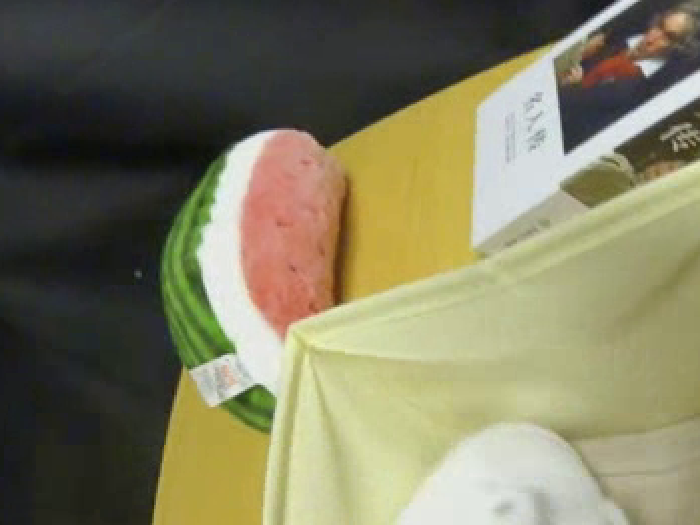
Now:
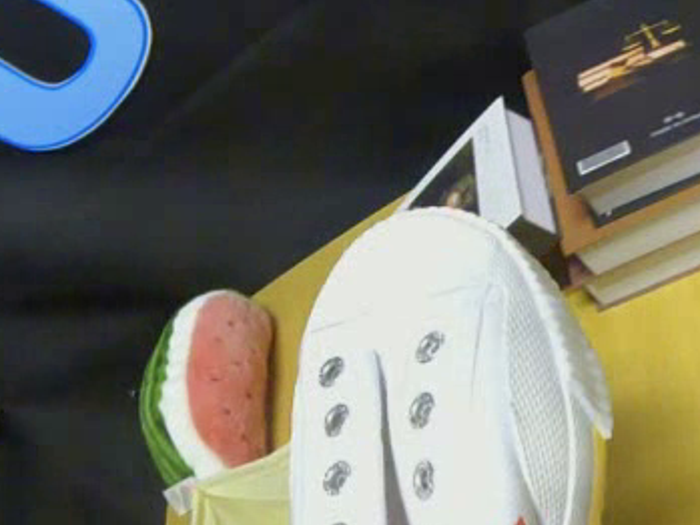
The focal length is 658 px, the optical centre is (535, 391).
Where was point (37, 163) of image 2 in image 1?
out of view
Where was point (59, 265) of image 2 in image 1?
[80, 110]
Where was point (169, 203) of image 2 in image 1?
[233, 40]
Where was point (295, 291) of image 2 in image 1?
[379, 145]
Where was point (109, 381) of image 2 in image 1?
[109, 256]
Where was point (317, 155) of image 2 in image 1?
[431, 1]
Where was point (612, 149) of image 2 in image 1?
out of view
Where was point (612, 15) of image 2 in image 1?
out of view
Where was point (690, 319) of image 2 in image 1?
out of view
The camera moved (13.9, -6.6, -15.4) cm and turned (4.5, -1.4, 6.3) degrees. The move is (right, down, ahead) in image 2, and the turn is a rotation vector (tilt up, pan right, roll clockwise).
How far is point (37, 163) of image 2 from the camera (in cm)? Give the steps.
Match in image 1: out of view, so can't triangulate
Depth by eye: about 65.1 cm
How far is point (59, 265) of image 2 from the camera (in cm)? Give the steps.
Match in image 1: (80, 110)
Lens distortion: too large to triangulate
Depth by eye: about 77.9 cm
